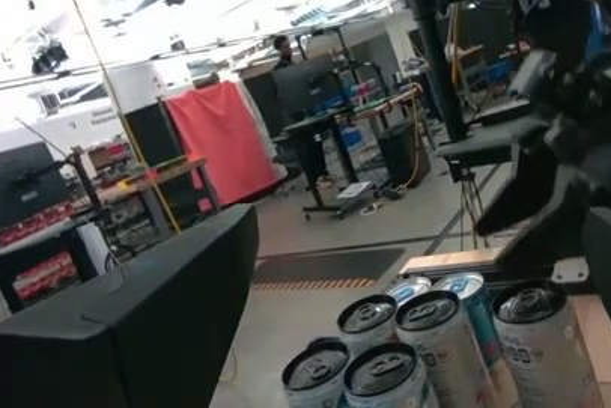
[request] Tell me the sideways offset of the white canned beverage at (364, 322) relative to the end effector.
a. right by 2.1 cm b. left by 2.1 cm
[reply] b. left by 2.1 cm
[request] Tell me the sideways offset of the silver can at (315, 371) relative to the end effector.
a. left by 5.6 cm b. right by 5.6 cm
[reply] a. left by 5.6 cm
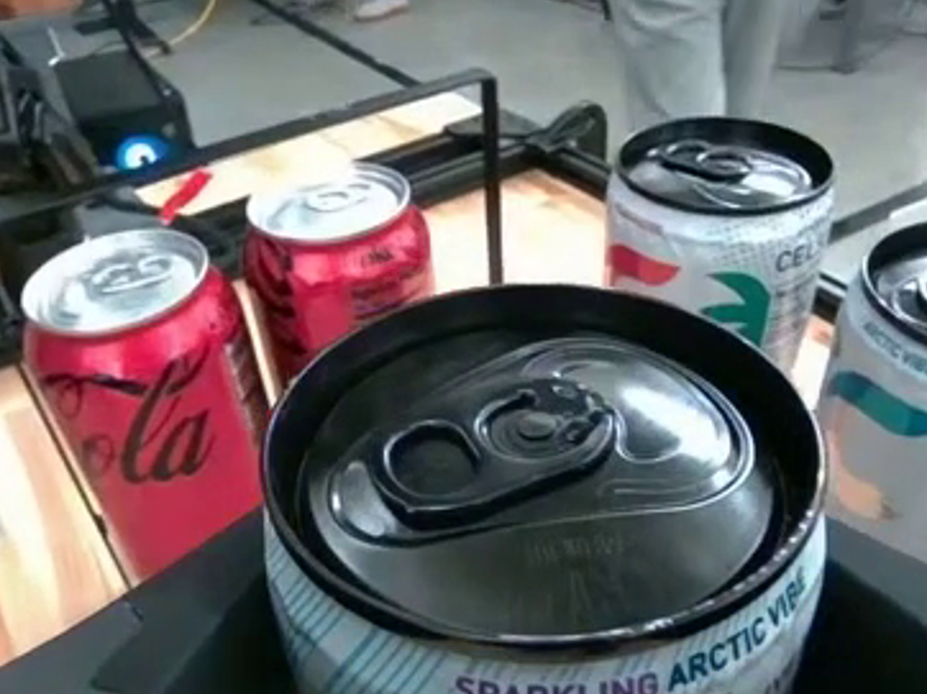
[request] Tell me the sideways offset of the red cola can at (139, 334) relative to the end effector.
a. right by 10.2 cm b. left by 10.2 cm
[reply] b. left by 10.2 cm
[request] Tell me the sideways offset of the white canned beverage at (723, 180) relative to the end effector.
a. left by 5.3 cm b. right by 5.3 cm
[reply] b. right by 5.3 cm
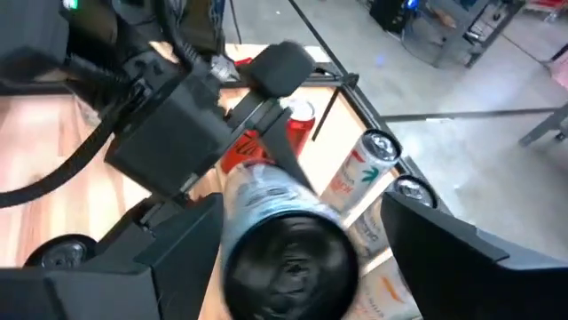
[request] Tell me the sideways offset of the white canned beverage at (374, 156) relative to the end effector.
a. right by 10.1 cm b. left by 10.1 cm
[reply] a. right by 10.1 cm
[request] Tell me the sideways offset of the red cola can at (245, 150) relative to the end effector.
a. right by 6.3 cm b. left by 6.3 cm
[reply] b. left by 6.3 cm
